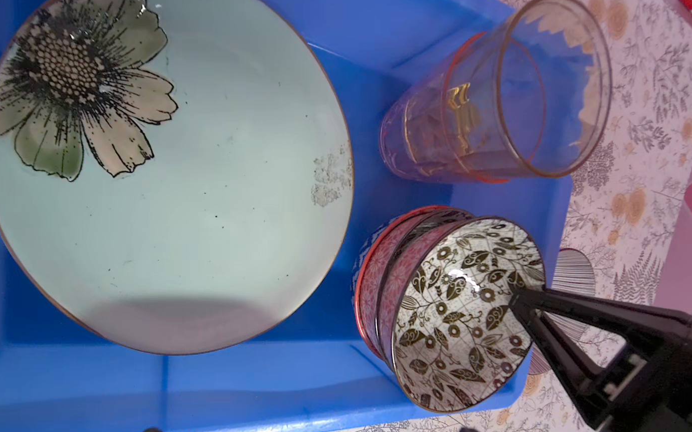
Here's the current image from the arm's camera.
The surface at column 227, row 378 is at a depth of 194 mm.
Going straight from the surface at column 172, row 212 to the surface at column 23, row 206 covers 70 mm.
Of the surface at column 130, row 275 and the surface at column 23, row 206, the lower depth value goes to the surface at column 23, row 206.
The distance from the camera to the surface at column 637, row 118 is 484 mm.
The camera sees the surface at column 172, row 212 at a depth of 197 mm.
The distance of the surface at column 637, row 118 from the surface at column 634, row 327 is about 407 mm.
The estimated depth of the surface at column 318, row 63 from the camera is 220 mm.
